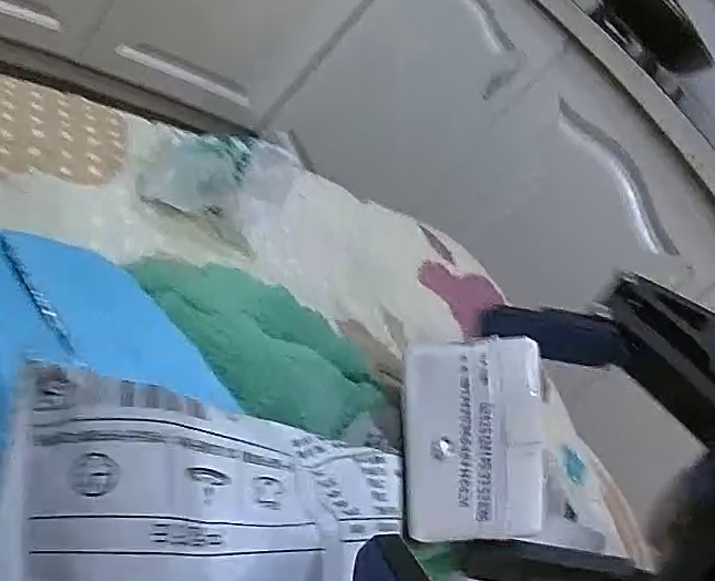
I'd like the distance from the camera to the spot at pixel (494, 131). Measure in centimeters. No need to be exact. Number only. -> 112
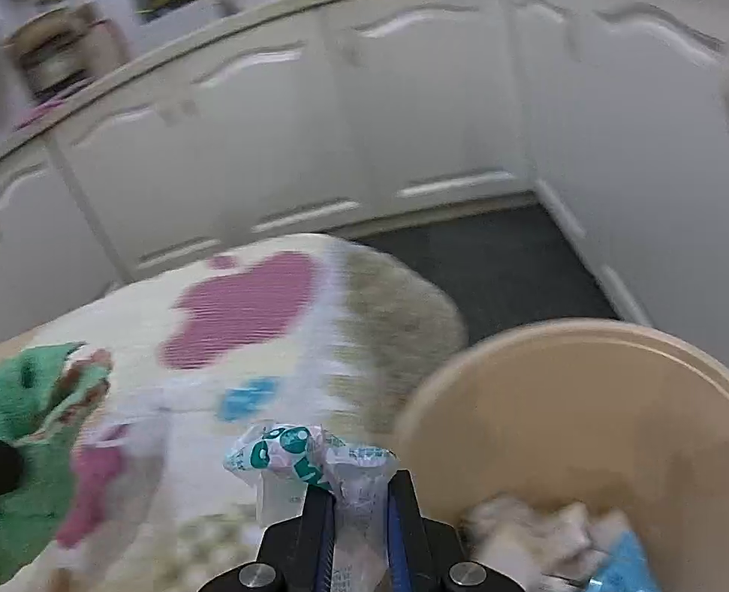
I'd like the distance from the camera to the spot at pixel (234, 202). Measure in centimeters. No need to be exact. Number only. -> 137
